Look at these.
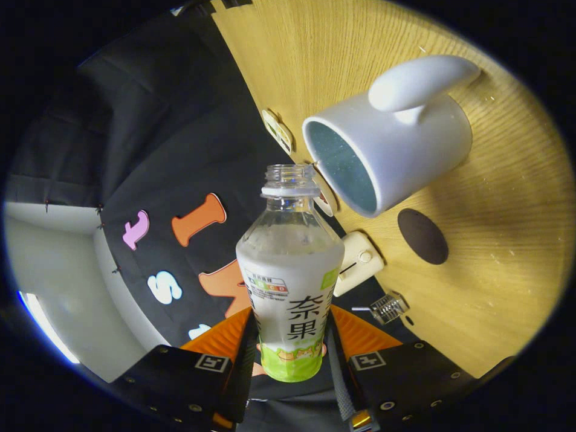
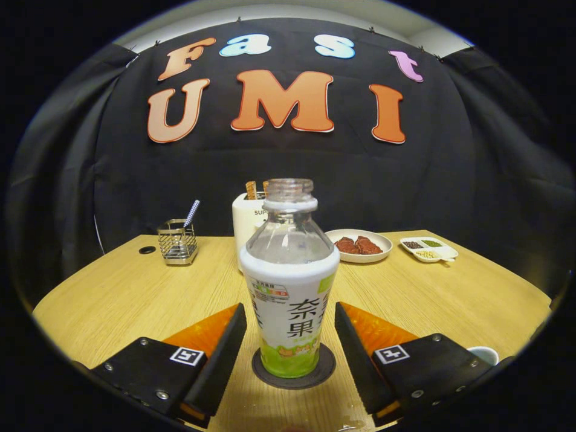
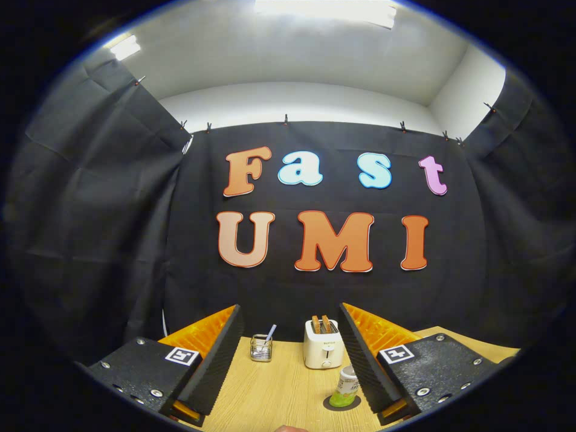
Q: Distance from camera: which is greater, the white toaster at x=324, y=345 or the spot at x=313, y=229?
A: spot at x=313, y=229
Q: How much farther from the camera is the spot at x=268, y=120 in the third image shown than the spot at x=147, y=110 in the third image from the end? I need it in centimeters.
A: 54.8
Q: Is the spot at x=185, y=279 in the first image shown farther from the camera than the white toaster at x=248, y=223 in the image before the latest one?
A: yep
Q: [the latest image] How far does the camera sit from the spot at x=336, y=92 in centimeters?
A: 205.8
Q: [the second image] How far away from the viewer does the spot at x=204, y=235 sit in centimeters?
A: 66.4
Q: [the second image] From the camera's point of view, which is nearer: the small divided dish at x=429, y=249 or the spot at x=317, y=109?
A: small divided dish at x=429, y=249
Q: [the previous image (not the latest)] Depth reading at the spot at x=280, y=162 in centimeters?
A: 61.1
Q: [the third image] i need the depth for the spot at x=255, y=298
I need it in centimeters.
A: 80.2
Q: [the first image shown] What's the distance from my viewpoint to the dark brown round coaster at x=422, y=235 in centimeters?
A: 21.5
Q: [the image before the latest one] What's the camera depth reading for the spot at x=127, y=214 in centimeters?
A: 63.3
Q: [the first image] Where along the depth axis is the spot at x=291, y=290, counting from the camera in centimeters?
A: 8.9
